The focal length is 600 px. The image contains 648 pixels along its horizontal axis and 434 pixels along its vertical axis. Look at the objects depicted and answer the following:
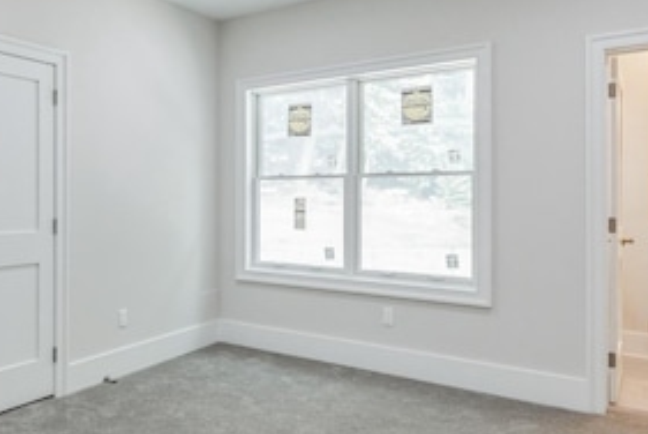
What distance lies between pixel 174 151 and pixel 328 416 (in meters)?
2.27

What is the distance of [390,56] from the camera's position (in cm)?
432

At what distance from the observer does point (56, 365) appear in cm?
359

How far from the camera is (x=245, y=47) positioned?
16.1 feet

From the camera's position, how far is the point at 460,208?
14.0ft

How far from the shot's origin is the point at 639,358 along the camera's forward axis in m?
5.28

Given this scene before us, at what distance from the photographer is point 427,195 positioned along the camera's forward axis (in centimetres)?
439

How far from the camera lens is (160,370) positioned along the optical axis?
4.21m

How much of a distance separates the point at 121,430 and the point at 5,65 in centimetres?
217

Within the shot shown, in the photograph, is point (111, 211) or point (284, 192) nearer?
point (111, 211)

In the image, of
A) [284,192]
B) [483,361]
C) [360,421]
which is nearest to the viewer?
[360,421]

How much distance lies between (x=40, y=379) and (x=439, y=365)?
8.48ft

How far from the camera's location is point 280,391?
3.90 meters

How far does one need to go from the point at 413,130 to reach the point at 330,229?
0.99 m

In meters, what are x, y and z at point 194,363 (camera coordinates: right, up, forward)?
(-1.00, -1.08, 4.41)

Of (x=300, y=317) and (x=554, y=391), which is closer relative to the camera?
(x=554, y=391)

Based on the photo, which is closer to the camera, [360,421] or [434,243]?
[360,421]

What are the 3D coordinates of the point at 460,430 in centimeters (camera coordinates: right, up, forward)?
(68, -113, 343)

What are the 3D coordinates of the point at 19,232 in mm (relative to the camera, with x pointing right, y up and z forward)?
(-1834, -89, 3328)

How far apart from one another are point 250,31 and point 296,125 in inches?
34.9

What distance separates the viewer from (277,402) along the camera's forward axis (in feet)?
12.1

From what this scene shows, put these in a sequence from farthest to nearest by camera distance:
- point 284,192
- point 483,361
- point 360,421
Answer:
point 284,192, point 483,361, point 360,421

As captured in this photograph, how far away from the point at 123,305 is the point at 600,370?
9.80ft
